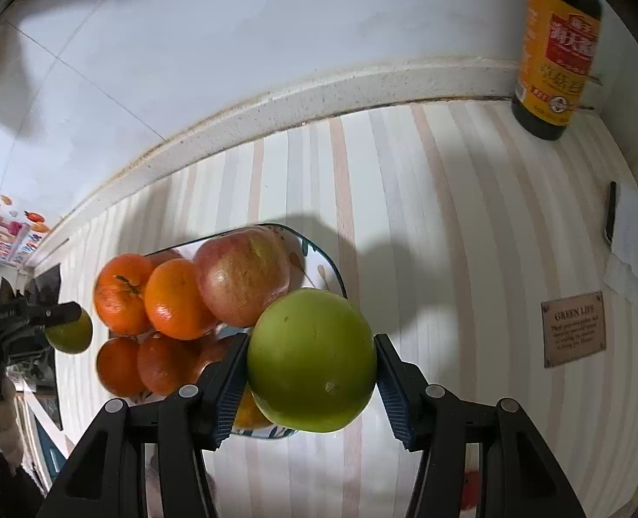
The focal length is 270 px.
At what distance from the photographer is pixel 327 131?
0.239 metres

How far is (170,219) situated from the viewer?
0.908 ft

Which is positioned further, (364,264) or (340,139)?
(340,139)

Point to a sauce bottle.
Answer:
(557, 55)

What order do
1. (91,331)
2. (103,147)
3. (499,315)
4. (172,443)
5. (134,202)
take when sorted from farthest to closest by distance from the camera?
(134,202) > (103,147) > (91,331) > (499,315) > (172,443)

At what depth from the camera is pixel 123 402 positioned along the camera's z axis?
57mm

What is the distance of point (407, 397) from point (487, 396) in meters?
0.123

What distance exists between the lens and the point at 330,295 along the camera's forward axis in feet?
0.348

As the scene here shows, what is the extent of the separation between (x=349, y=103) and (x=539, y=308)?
242 mm

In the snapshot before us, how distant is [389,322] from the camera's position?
0.573ft

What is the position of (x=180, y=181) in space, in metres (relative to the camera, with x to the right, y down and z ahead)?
(-0.172, -0.099, 0.292)

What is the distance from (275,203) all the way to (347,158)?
7.5 centimetres

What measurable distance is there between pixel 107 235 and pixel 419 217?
437 millimetres

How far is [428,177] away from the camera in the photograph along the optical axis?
195mm

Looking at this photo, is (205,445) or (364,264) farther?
(364,264)

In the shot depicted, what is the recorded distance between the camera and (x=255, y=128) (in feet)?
0.835

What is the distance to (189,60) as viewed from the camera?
0.167 meters

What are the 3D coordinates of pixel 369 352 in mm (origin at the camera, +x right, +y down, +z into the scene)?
(19, 35, 94)

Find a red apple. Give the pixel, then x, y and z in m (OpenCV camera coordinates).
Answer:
(244, 278), at (-0.042, 0.010, 0.145)
